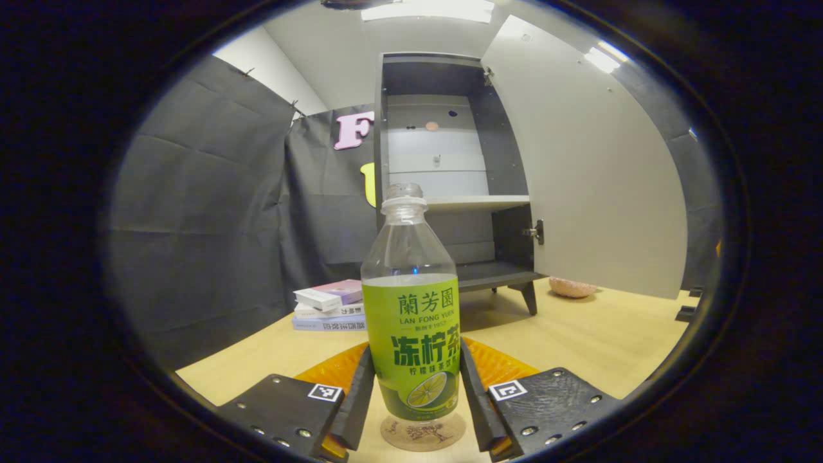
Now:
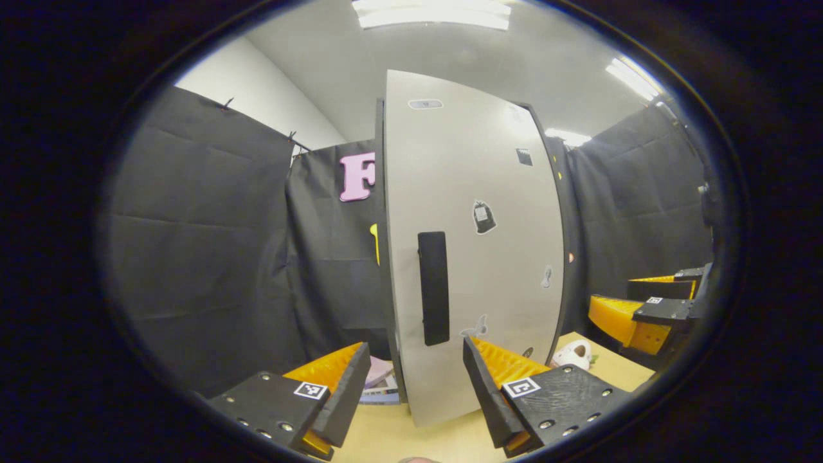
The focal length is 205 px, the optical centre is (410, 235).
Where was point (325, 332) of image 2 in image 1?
[307, 268]
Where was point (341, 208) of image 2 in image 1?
[334, 154]
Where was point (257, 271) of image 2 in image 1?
[250, 204]
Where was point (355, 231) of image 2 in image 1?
[346, 172]
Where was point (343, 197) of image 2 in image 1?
[337, 146]
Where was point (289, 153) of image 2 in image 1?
[291, 116]
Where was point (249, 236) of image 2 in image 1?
[248, 173]
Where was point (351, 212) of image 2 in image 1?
[343, 157]
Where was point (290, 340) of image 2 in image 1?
[272, 275]
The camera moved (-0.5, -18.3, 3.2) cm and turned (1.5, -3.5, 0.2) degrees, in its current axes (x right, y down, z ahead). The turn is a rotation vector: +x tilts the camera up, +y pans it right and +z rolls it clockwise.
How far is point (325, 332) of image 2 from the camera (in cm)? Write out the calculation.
In image 1: (307, 268)
Lens distortion: too large to triangulate
Estimated depth ~ 47.0 cm
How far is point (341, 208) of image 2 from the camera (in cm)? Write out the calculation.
In image 1: (334, 154)
Lens distortion: too large to triangulate
Estimated depth ~ 55.6 cm
